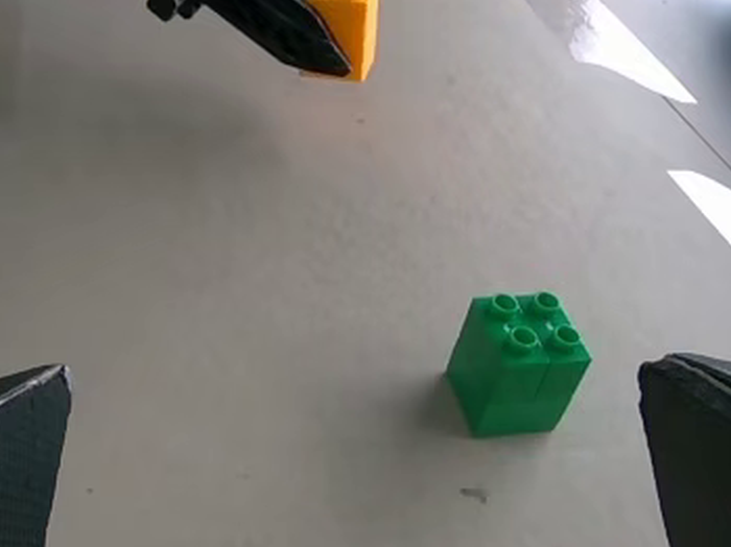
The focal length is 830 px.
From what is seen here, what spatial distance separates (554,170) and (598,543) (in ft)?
0.642

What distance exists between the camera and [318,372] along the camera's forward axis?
28.1cm

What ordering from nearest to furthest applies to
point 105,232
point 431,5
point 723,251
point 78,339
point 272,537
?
point 272,537 < point 78,339 < point 105,232 < point 723,251 < point 431,5

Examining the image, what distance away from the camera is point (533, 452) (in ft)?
0.891

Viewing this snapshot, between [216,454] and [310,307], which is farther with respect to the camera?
[310,307]

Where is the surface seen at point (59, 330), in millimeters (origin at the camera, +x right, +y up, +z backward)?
(-105, -20, -274)

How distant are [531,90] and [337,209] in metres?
0.159

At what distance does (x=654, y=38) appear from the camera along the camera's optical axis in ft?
1.717

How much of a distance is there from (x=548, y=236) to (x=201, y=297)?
0.496ft

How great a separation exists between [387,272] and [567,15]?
286 mm

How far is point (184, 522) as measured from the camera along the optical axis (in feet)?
0.753

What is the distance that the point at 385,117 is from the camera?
0.408m

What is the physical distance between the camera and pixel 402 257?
0.332 m

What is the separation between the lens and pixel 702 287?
1.144 feet

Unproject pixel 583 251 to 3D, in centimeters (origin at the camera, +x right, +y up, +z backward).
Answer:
(9.1, 0.9, -35.4)

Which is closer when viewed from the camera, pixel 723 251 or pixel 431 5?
pixel 723 251

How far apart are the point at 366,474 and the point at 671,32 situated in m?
0.401

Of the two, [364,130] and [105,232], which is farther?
[364,130]

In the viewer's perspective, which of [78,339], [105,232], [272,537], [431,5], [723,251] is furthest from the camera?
[431,5]

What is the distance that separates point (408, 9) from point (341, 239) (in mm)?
227

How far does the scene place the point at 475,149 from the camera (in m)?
0.399

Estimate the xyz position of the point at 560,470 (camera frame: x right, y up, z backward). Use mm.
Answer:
(62, -64, -268)

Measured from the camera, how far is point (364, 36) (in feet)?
1.218
